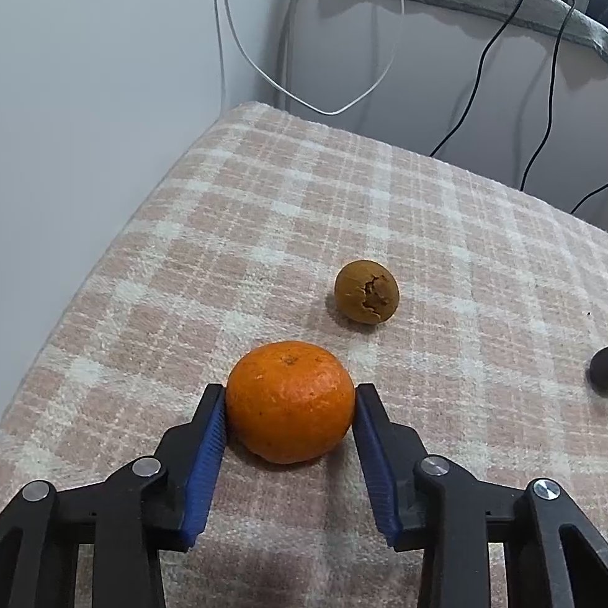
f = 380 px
[request] Determine whether the orange fruit at pixel (x=290, y=394) is wider than 0.02 m.
[reply] yes
[request] I need the width of the small brown cracked fruit at pixel (x=365, y=291). Answer in meters.
[reply] 0.026 m
[request] Which is the more faraway one, the orange fruit at pixel (x=290, y=394) or the small brown cracked fruit at pixel (x=365, y=291)?
[reply] the small brown cracked fruit
